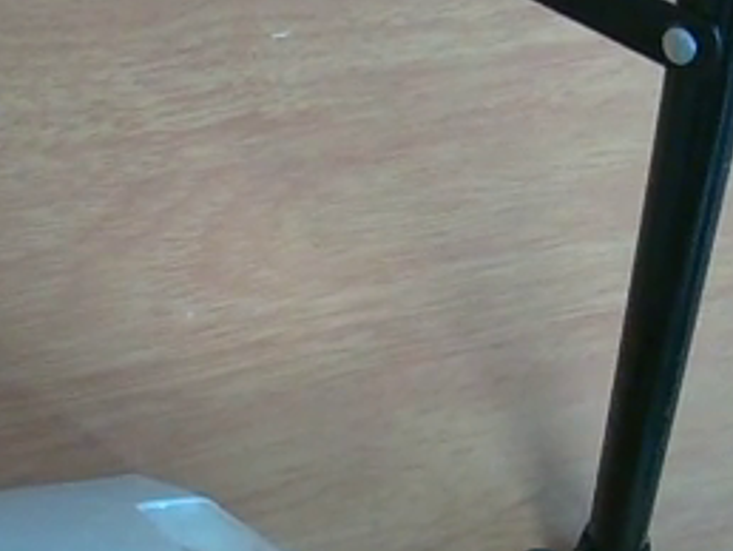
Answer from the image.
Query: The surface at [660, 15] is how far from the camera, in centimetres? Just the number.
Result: 19.0
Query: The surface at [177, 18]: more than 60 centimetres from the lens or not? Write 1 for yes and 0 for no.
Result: 0
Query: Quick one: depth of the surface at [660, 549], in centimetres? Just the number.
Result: 31.4
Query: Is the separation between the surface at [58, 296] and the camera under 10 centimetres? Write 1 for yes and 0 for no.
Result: 0
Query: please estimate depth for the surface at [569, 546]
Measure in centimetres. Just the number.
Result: 30.2
